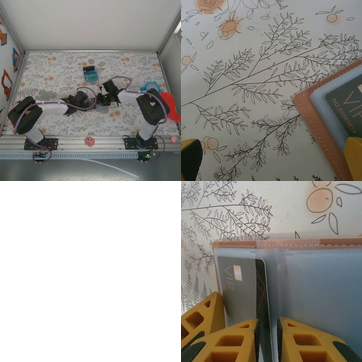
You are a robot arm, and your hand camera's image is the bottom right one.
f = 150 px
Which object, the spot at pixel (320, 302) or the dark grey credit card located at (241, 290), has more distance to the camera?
The dark grey credit card located at (241, 290)

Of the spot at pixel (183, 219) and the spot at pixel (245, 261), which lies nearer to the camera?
The spot at pixel (245, 261)

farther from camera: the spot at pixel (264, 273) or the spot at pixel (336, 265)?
The spot at pixel (264, 273)

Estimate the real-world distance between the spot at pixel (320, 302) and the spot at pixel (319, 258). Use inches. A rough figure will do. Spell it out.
One inch

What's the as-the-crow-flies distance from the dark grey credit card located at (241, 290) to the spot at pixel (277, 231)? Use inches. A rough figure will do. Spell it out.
Two inches

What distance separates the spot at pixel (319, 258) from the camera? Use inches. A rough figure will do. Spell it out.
Three inches

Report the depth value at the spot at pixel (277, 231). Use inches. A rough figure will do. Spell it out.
Four inches

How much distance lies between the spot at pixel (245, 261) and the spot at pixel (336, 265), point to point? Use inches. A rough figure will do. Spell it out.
Two inches

